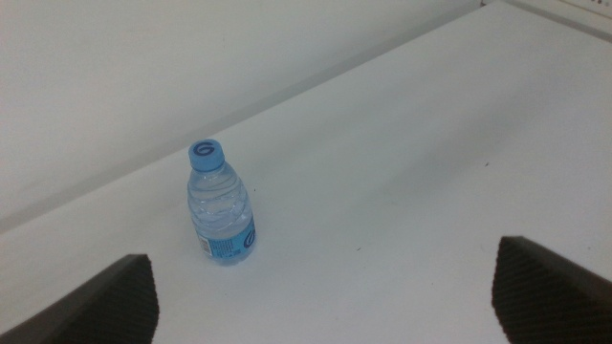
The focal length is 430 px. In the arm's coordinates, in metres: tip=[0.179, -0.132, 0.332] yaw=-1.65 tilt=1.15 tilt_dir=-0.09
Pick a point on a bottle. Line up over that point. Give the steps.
Bottle: pixel (221, 204)
Going straight down, the gripper lands: below the image
Gap right in the image: about -0.085 m
Gap up in the image: about 0.217 m
Image right, in the arm's axes = (cos(yaw), sin(yaw)) = (cos(-1.65), sin(-1.65)) = (-0.079, -0.997)
Image up, in the arm's axes = (-sin(yaw), cos(yaw)) = (0.997, -0.079)
Move = gap right * image right + gap up * image up = -0.085 * (-0.079, -0.997) + 0.217 * (0.997, -0.079) = (0.223, 0.068) m
Goal = tip + move = (0.179, -0.132) + (0.223, 0.068) = (0.402, -0.064) m
Distance to move = sqrt(0.223^2 + 0.068^2) = 0.233 m
Already lined up (within 0.02 m)? 0.233 >= 0.02, so no
